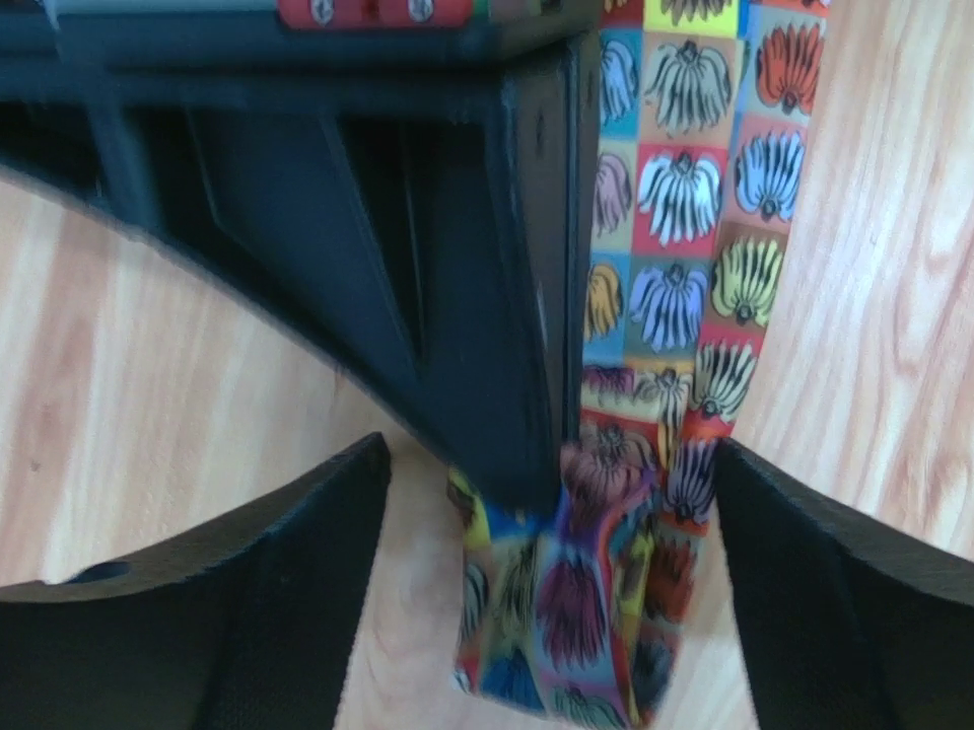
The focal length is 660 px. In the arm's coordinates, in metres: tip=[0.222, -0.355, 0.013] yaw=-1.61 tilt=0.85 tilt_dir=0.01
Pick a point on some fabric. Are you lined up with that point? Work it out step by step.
Fabric: at (577, 579)
Spot straight below the gripper: (549, 455)
Offset right in the picture: about 0.007 m
Offset up in the picture: about -0.019 m
Picture right, in the arm's axes = (cos(yaw), sin(yaw)) = (cos(-1.61), sin(-1.61)) = (-0.039, -0.999)
Picture up, in the arm's axes = (-sin(yaw), cos(yaw)) = (0.999, -0.039)
Move = offset right * picture right + offset up * picture up = 0.007 * (-0.039, -0.999) + (-0.019) * (0.999, -0.039) = (-0.019, -0.006) m
Goal = tip + move = (0.222, -0.355) + (-0.019, -0.006) = (0.203, -0.361) m
Length of the move = sqrt((-0.019)^2 + (-0.006)^2) = 0.01992 m
Lined up (within 0.02 m)? 0.01992 < 0.02, so yes
